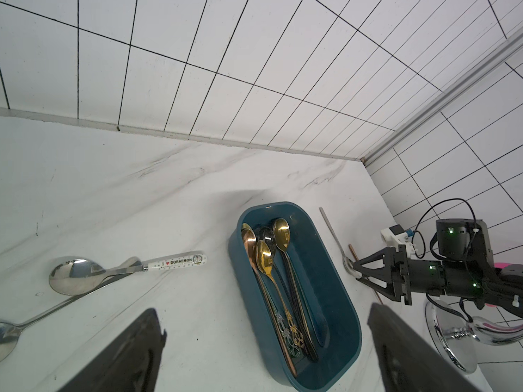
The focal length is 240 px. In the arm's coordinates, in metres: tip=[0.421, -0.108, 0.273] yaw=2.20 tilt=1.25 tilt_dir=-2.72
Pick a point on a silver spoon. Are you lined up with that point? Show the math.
Silver spoon: pixel (78, 275)
Spot straight below the gripper: (138, 372)
Offset right in the image ≈ -0.093 m
Offset up in the image ≈ 0.080 m
Image right, in the arm's axes = (cos(yaw), sin(yaw)) = (cos(2.20), sin(2.20)) = (-0.589, 0.808)
Image up, in the arm's axes = (-sin(yaw), cos(yaw)) = (-0.808, -0.589)
Move = offset right × image right + offset up × image up = -0.093 × (-0.589, 0.808) + 0.080 × (-0.808, -0.589) = (-0.010, -0.122) m
New position = tip + move = (0.421, -0.108) + (-0.010, -0.122) = (0.411, -0.230) m
Distance to move = √((-0.010)² + (-0.122)²) = 0.122 m
Lined up (within 0.02 m)? 0.122 ≥ 0.02, so no
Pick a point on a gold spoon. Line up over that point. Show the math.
Gold spoon: pixel (264, 254)
Spot straight below the gripper: (138, 372)
Offset right in the image ≈ 0.144 m
Offset up in the image ≈ 0.151 m
Image right, in the arm's axes = (cos(yaw), sin(yaw)) = (cos(2.20), sin(2.20)) = (-0.589, 0.808)
Image up, in the arm's axes = (-sin(yaw), cos(yaw)) = (-0.808, -0.589)
Move = offset right × image right + offset up × image up = 0.144 × (-0.589, 0.808) + 0.151 × (-0.808, -0.589) = (-0.207, 0.027) m
New position = tip + move = (0.421, -0.108) + (-0.207, 0.027) = (0.214, -0.081) m
Distance to move = √((-0.207)² + 0.027²) = 0.209 m
Already lined up (within 0.02 m)? 0.209 ≥ 0.02, so no
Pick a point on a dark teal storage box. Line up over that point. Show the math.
Dark teal storage box: pixel (313, 266)
Spot straight below the gripper: (138, 372)
Offset right in the image ≈ 0.244 m
Offset up in the image ≈ 0.152 m
Image right, in the arm's axes = (cos(yaw), sin(yaw)) = (cos(2.20), sin(2.20)) = (-0.589, 0.808)
Image up, in the arm's axes = (-sin(yaw), cos(yaw)) = (-0.808, -0.589)
Move = offset right × image right + offset up × image up = 0.244 × (-0.589, 0.808) + 0.152 × (-0.808, -0.589) = (-0.267, 0.108) m
New position = tip + move = (0.421, -0.108) + (-0.267, 0.108) = (0.154, 0.000) m
Distance to move = √((-0.267)² + 0.108²) = 0.288 m
Already lined up (within 0.02 m)? 0.288 ≥ 0.02, so no
